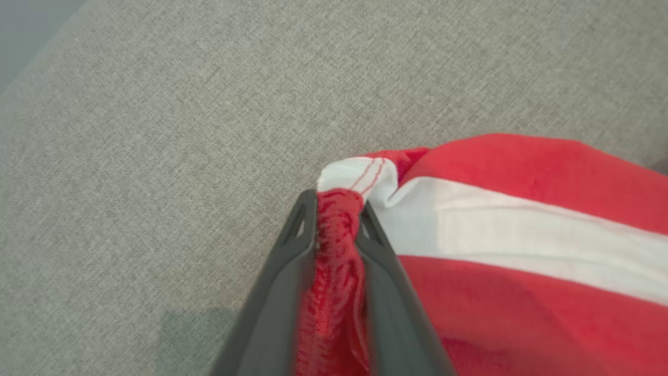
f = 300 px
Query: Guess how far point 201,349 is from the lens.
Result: 0.12 meters from the camera.
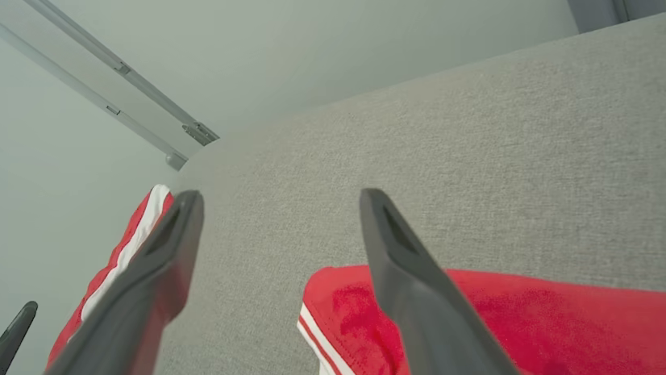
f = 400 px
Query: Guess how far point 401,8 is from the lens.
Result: 0.63 meters from the camera.
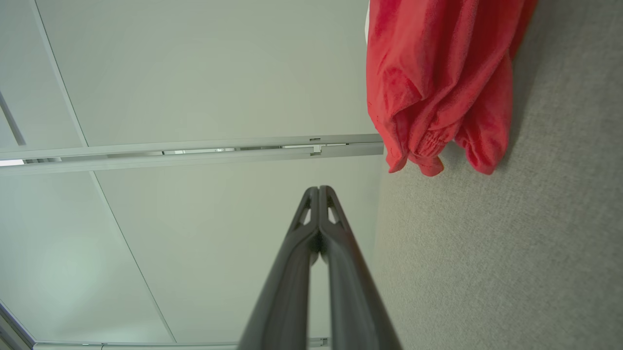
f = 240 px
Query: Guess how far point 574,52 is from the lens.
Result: 0.10 meters from the camera.
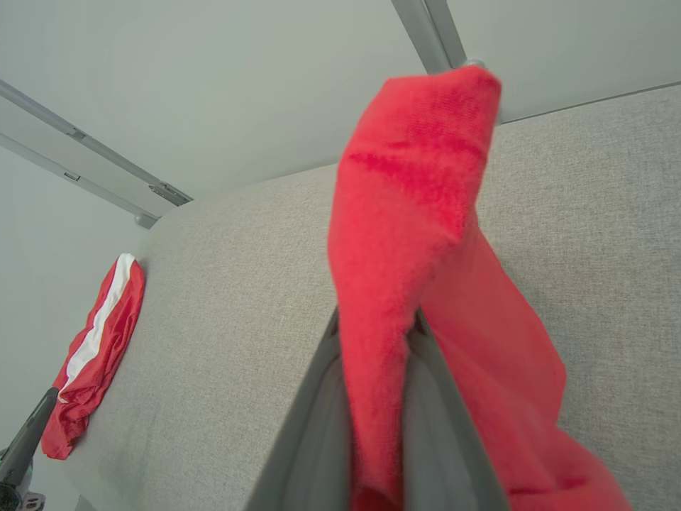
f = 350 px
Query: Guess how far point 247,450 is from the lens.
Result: 0.33 meters from the camera.
